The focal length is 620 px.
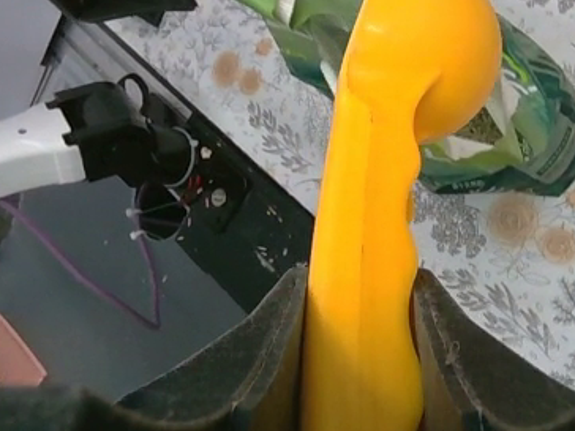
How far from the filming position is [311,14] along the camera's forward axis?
0.873 feet

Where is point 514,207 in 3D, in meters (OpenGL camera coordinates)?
(0.178, 0.006, -0.470)

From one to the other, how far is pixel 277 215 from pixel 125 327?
0.26 m

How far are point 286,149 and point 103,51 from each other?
1.137 ft

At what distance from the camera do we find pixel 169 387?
8.1 centimetres

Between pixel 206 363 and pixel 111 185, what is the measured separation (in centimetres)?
73.1

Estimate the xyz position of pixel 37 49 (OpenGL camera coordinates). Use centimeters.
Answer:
(-33.7, 22.6, -88.5)

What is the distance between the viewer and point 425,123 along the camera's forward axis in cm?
16.5

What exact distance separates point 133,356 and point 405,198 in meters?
0.65

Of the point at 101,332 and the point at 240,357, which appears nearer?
the point at 240,357

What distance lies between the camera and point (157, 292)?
72.4 cm

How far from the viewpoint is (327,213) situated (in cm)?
13.8

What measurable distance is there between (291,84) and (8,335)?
55.1 centimetres

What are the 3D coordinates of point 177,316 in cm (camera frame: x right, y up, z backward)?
(-11.7, -11.0, -69.9)

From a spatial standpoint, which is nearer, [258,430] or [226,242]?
[258,430]

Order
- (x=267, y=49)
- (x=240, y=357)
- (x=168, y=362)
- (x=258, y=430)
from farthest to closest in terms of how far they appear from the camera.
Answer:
1. (x=168, y=362)
2. (x=267, y=49)
3. (x=240, y=357)
4. (x=258, y=430)

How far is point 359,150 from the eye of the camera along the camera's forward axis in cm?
14.6

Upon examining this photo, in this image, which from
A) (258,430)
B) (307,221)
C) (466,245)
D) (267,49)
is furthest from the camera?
(267,49)

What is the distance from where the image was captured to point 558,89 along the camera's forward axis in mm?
355

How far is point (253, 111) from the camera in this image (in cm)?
65.0

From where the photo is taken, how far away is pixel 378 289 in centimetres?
12.4

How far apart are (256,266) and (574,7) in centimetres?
37.5

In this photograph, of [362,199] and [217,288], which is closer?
[362,199]
